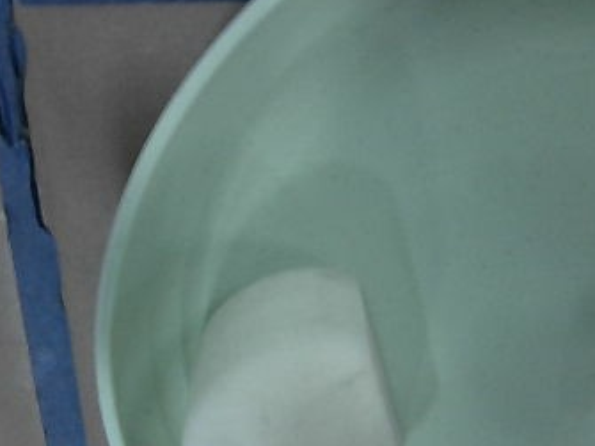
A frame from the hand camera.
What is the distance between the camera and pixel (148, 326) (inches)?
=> about 6.4 in
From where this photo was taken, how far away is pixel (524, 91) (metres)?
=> about 0.158 m
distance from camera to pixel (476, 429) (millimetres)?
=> about 189 mm
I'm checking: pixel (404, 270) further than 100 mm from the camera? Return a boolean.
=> true
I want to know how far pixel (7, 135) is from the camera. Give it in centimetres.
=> about 16.4 cm
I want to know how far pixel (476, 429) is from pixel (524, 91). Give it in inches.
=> about 3.1 in
